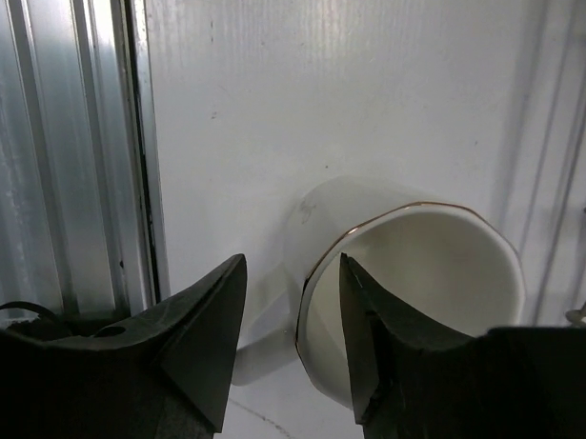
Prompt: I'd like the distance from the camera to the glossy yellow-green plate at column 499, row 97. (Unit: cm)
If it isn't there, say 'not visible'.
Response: not visible

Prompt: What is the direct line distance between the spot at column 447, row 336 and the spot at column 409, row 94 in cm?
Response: About 18.0 cm.

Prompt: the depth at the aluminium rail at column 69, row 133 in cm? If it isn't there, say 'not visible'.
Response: About 20.3 cm.

